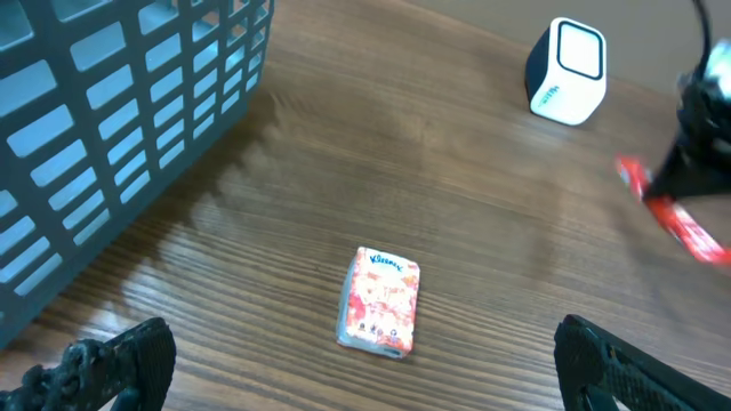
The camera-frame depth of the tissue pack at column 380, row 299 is 274 millimetres.
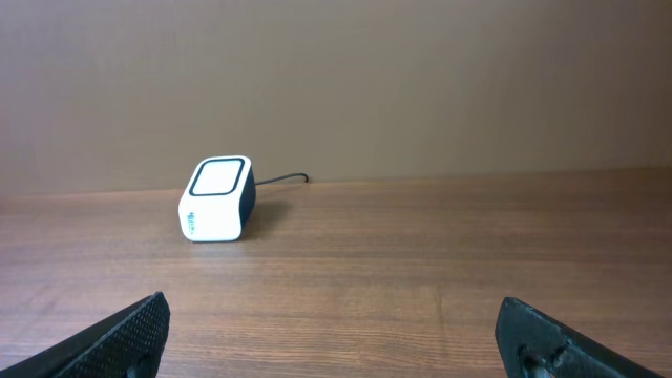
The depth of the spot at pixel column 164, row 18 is 546 millimetres.
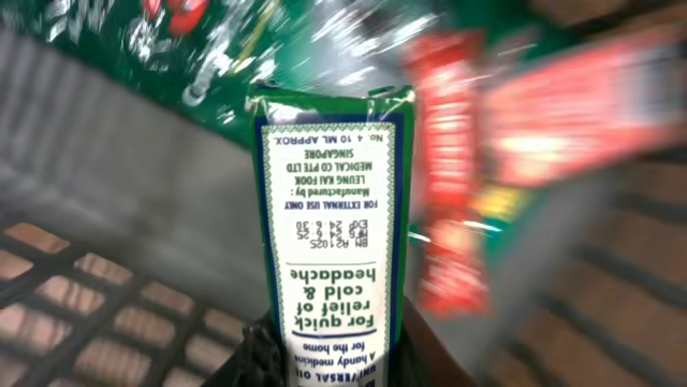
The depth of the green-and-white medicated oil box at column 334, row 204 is 59 millimetres.
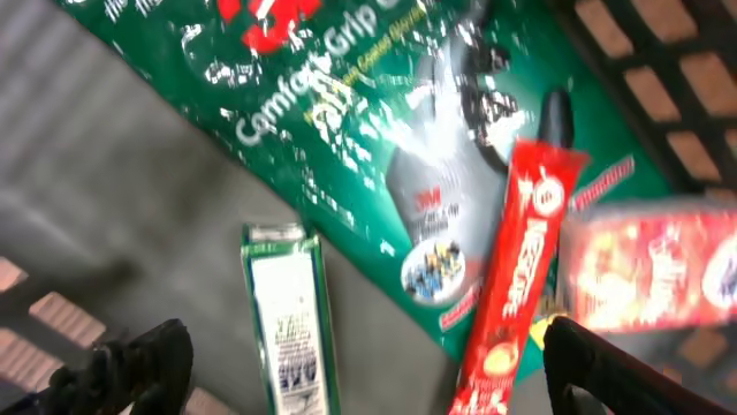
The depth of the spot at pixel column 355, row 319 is 185 millimetres.
